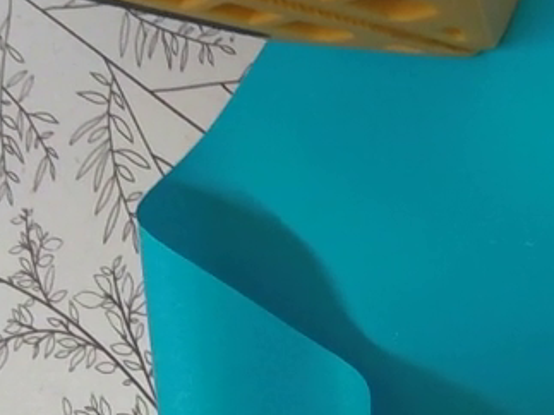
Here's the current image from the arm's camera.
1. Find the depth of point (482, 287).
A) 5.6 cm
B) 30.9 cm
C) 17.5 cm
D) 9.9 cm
D) 9.9 cm
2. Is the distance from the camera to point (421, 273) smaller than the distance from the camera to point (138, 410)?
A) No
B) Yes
B) Yes
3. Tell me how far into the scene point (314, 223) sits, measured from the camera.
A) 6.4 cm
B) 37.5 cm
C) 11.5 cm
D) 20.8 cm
C) 11.5 cm
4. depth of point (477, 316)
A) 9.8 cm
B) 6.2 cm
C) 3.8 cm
A) 9.8 cm
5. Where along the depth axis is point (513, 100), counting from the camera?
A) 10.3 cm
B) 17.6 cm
A) 10.3 cm
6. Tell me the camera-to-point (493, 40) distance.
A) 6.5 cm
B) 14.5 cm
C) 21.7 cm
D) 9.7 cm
D) 9.7 cm
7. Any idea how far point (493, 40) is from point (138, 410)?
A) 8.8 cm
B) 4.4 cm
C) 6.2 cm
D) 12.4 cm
A) 8.8 cm
